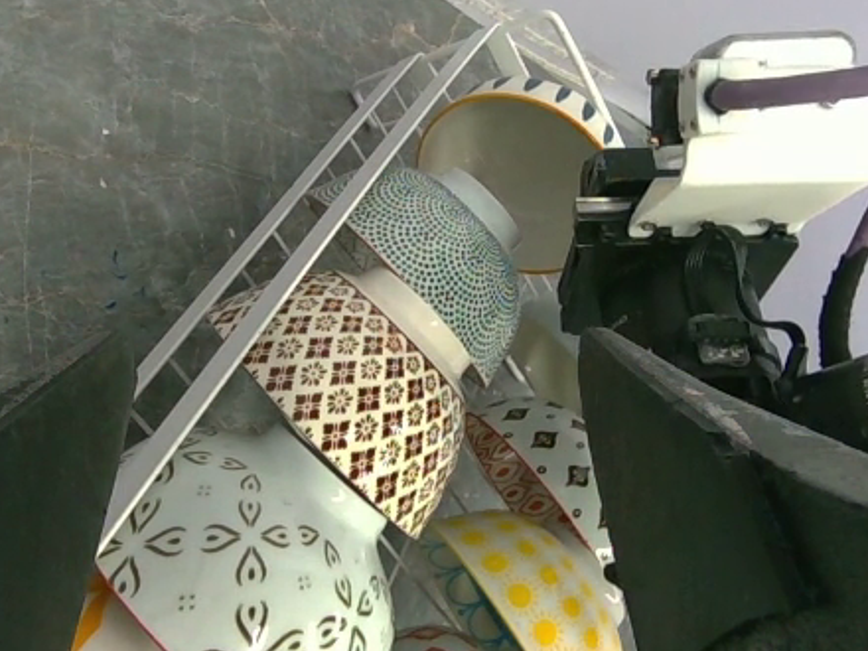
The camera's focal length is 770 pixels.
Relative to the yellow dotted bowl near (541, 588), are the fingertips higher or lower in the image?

higher

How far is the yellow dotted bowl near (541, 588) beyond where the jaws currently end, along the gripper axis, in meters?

0.01

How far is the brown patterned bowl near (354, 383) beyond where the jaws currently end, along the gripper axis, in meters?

0.04

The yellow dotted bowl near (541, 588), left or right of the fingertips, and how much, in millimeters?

right: 75

